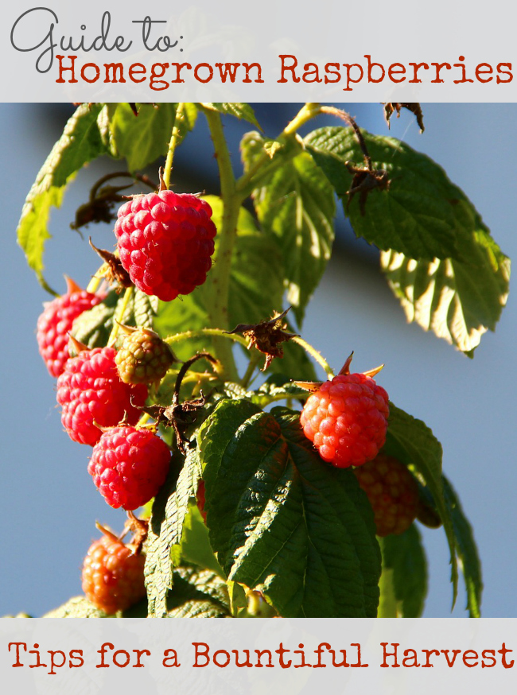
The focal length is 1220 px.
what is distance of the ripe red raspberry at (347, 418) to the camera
about 9.4 in
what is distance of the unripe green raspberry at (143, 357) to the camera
about 9.8 in
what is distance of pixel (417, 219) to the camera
about 11.3 in
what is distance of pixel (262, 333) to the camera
about 9.8 in
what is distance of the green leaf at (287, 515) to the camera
about 9.5 in
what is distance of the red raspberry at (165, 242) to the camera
about 9.6 in
